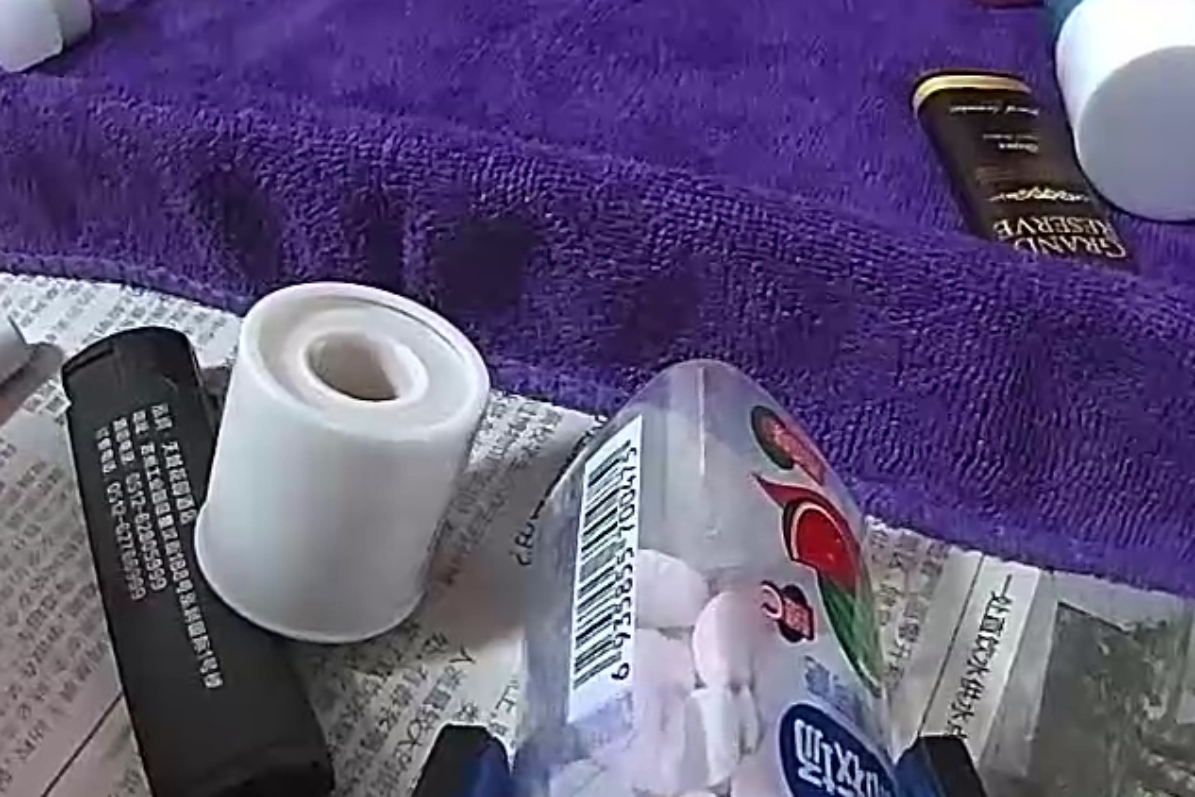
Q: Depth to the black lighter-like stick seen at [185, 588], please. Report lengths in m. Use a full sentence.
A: The black lighter-like stick seen at [185, 588] sits 0.127 m from the camera.
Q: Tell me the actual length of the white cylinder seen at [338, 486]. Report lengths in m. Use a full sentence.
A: Physically, the white cylinder seen at [338, 486] is about 0.041 m in length.
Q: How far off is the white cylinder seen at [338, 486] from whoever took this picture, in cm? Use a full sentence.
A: The range from the camera to the white cylinder seen at [338, 486] is 11.6 cm.
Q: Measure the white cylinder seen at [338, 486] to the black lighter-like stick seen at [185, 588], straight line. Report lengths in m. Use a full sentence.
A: A string stretched from the white cylinder seen at [338, 486] to the black lighter-like stick seen at [185, 588] would measure 0.029 m.
